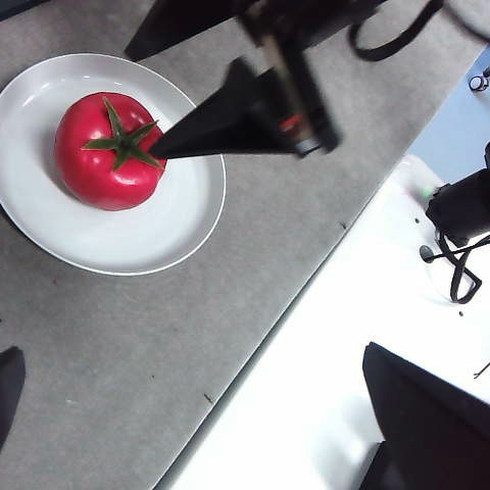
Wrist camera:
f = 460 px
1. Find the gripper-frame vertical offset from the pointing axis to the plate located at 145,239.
down by 52 mm
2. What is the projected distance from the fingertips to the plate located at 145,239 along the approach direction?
237 mm
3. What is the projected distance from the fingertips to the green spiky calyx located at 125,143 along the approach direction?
215 mm
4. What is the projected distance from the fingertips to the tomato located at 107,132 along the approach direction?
216 mm
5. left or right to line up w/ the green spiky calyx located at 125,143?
left
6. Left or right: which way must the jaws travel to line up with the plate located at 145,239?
left
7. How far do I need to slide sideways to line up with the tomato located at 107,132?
left by 60 mm
